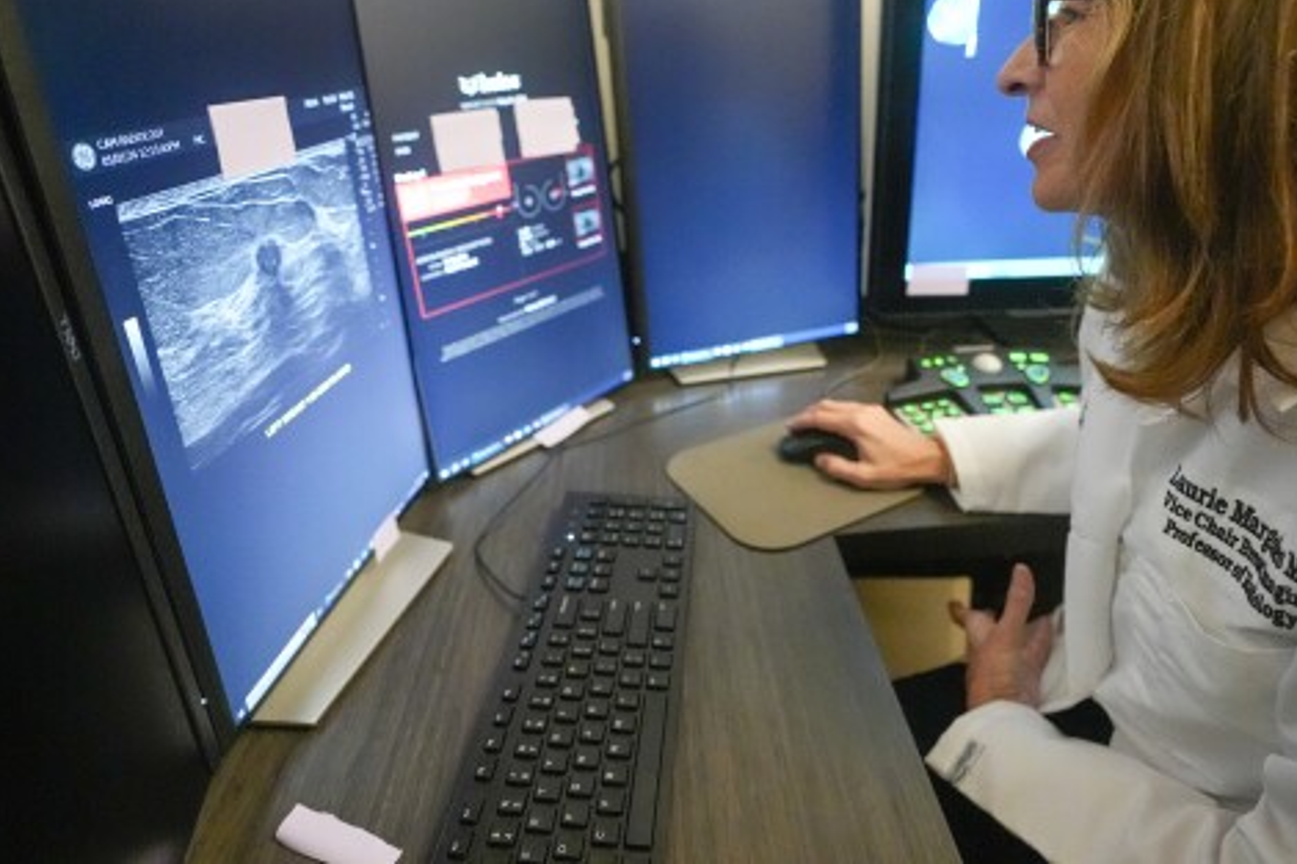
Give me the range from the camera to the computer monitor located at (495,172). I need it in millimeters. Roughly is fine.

927 mm

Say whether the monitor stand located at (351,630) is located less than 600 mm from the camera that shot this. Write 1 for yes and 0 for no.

0

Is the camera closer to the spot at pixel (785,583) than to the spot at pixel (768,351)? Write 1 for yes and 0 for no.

1

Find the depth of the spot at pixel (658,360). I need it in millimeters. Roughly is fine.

1125 mm

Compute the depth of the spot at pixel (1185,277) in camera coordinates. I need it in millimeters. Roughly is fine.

675 mm

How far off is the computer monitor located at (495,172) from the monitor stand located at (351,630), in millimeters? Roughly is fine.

431 mm

